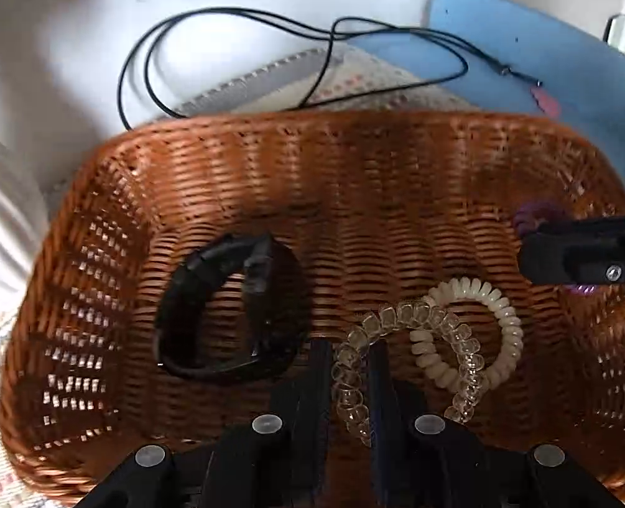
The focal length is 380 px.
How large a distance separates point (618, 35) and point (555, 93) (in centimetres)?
184.6

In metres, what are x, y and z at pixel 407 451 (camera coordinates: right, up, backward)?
(0.020, -0.043, -0.074)

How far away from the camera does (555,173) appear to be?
0.184 m

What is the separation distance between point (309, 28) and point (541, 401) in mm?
392

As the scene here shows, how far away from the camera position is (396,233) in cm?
20.6

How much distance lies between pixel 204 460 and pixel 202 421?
0.088m

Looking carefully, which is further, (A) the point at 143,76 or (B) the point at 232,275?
(A) the point at 143,76

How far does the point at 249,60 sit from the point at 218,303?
26.9 centimetres

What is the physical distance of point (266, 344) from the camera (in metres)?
0.134

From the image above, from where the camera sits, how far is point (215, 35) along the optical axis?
0.988 feet

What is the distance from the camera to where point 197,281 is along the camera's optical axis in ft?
0.543

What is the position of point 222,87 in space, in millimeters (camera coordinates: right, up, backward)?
(-87, 155, -331)

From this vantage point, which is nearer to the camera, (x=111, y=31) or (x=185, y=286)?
(x=185, y=286)

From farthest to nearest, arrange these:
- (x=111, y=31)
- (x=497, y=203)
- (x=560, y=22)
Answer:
(x=560, y=22)
(x=111, y=31)
(x=497, y=203)

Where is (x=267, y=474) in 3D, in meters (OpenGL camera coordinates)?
(-0.011, -0.046, -0.071)

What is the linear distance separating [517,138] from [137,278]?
0.744 feet

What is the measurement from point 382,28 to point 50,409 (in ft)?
1.597

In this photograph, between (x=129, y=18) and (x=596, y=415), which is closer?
(x=596, y=415)

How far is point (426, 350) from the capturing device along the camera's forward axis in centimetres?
15.2

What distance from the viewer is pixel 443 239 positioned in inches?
7.93

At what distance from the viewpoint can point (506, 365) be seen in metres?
0.145

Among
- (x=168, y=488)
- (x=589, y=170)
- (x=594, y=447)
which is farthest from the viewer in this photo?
(x=589, y=170)

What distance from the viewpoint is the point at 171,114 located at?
0.289 metres
